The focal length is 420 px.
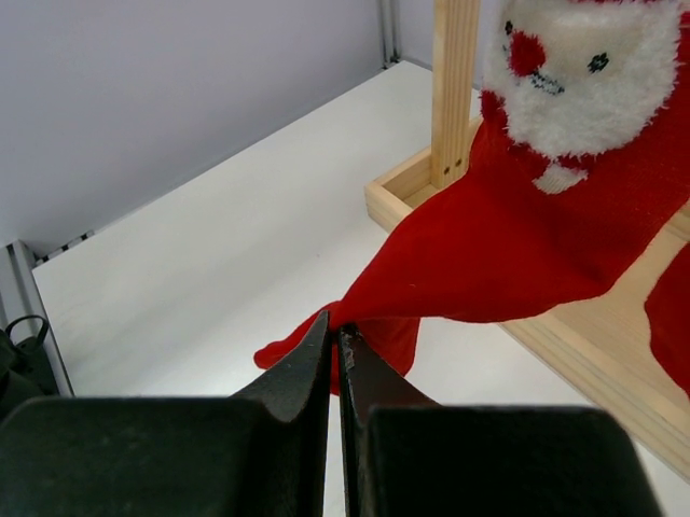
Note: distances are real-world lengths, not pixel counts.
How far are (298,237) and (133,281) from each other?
21.7 centimetres

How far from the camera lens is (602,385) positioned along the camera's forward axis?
338 millimetres

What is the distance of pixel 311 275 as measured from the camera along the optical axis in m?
0.497

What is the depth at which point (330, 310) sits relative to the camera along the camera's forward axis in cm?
13.8

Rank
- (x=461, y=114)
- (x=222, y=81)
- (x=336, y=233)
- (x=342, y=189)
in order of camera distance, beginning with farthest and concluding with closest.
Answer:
(x=222, y=81) → (x=342, y=189) → (x=336, y=233) → (x=461, y=114)

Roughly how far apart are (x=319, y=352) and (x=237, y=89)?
26.88 inches

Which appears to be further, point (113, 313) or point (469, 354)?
point (113, 313)

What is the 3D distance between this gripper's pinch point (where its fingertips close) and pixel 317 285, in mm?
337

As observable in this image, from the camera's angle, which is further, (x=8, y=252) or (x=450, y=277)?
(x=8, y=252)

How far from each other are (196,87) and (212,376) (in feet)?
1.492

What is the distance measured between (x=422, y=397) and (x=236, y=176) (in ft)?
1.992

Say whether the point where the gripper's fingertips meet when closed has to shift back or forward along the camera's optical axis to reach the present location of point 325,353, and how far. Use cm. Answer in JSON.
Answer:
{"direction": "back", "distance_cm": 4.0}

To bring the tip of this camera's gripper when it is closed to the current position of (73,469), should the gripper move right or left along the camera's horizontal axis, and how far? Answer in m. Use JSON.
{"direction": "left", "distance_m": 0.016}

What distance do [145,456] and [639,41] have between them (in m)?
0.096

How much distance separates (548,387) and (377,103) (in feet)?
1.699

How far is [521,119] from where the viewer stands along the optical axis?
3.75 inches

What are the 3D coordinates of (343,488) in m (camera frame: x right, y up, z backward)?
(-0.001, -0.188, -0.349)

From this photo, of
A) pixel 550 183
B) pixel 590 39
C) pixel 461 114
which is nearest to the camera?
pixel 590 39

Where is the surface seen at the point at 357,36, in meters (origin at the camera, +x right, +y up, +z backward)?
(0.023, 0.417, -0.774)

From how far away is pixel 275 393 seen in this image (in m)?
0.081

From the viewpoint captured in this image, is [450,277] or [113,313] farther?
[113,313]

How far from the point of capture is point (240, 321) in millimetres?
471

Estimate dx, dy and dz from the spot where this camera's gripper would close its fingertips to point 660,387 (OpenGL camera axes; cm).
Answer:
(27.4, -8.7, -20.8)

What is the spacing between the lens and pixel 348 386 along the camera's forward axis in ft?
0.283

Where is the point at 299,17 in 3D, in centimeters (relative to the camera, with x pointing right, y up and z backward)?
(-7.5, 40.1, -68.7)

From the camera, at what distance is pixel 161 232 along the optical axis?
585 millimetres

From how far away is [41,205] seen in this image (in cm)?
61.1
